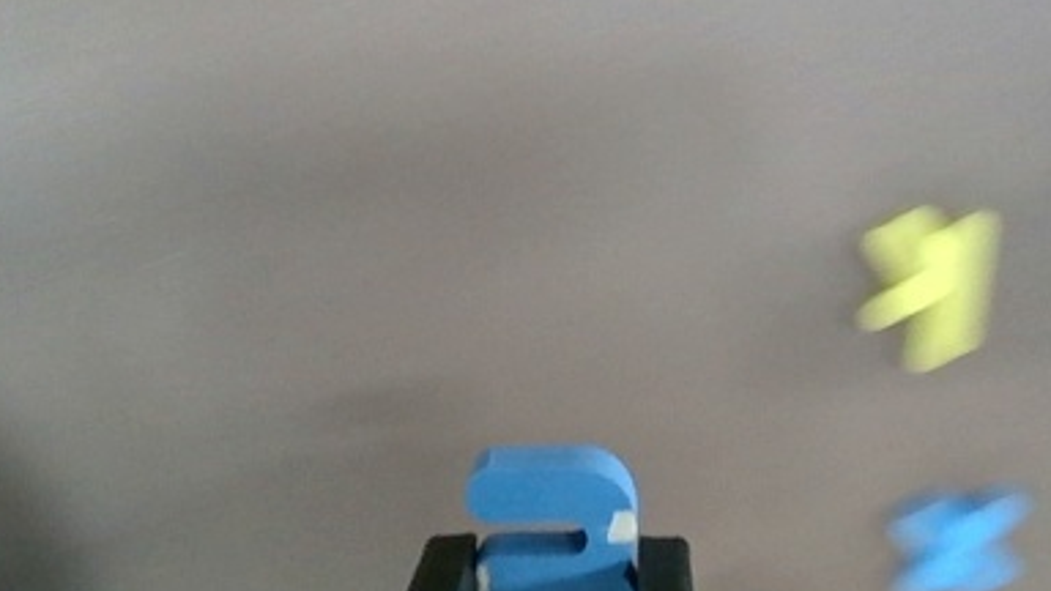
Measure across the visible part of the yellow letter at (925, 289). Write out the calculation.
Physical size ≈ 4.0 cm
Edge pixels: (918, 373), (933, 210)
Apparent size = √((933 − 918)² + (373 − 210)²) = 164 px
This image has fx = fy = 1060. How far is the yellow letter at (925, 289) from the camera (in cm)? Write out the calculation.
Distance = focal length × physical size ÷ apparent size = 1060 × 4.0 ÷ 164 = 25.9 cm
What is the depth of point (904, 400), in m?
0.252
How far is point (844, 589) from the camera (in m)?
0.261
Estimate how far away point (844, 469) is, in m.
0.254
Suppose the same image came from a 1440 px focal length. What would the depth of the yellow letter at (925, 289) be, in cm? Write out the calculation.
Distance = focal length × physical size ÷ apparent size = 1440 × 4.0 ÷ 164 = 35.1 cm
